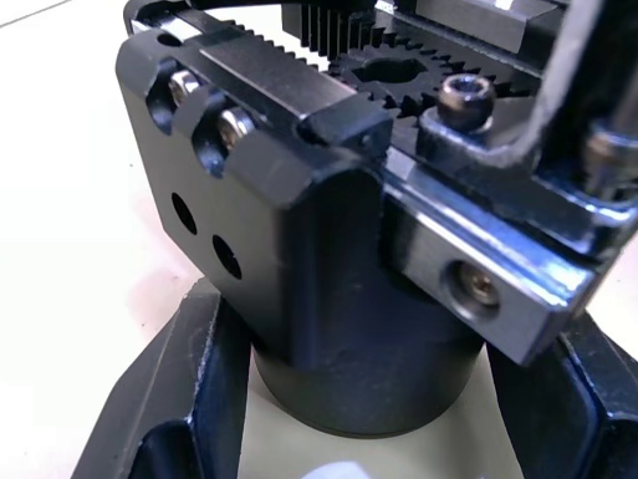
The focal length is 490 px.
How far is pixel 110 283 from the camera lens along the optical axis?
110 mm

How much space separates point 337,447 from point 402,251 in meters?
0.050

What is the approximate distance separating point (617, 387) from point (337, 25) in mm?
65

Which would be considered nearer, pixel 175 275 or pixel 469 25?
pixel 469 25

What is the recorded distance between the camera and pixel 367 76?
0.228ft

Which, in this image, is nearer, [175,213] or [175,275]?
[175,213]

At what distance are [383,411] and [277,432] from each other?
2.2cm

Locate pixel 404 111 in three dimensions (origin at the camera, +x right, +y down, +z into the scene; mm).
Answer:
(11, -17, 64)

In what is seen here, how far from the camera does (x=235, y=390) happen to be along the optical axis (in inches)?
2.92

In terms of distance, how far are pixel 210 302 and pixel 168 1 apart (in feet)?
0.145

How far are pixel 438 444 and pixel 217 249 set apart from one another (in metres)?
0.057

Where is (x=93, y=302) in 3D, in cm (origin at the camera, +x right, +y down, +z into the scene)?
(-4.9, 1.4, 10.7)

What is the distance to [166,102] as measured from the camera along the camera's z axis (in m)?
0.063

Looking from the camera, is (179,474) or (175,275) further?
(175,275)

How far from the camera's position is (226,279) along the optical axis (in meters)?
0.067

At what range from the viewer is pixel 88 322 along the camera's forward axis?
0.103m

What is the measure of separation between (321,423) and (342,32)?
6.4 cm

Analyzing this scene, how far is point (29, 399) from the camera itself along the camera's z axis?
9.2cm

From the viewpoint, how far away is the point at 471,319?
0.173ft

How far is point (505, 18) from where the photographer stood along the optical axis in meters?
0.065

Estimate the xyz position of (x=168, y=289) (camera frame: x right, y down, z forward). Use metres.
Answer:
(-0.034, 0.011, 0.110)
